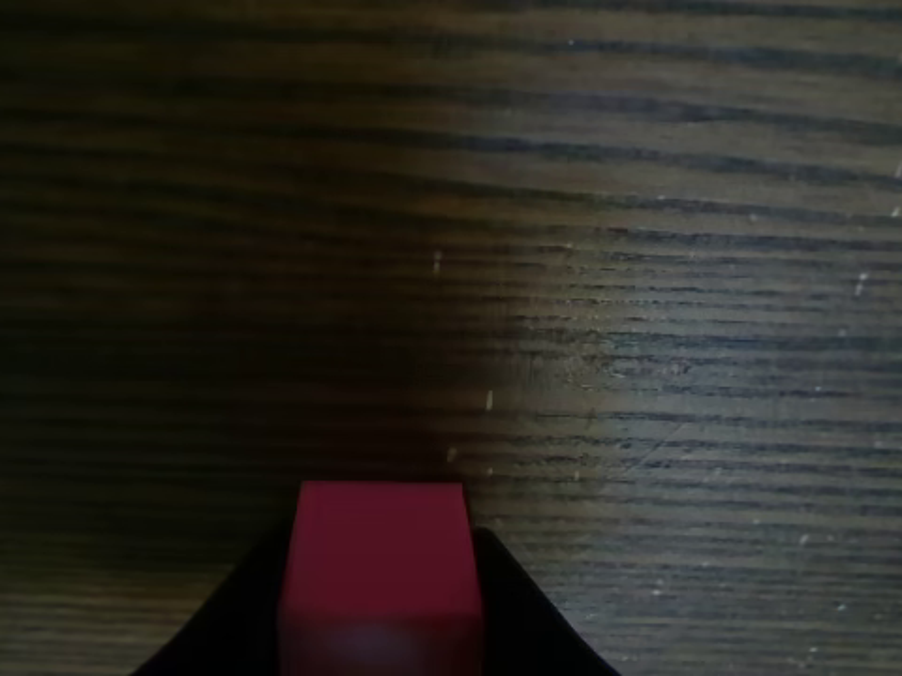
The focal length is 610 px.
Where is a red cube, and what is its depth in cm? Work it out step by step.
Pixel: (380, 609)
Edge pixels: (284, 579), (476, 579)
Size in pixels = 476 - 284 = 192 px
Physical size ≈ 2.5 cm
Depth = focal length · physical size / size in pixels = 610 · 2.5 / 192 = 7.9 cm
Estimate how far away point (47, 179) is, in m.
0.08
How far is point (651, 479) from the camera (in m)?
0.10
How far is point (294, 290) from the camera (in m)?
0.09
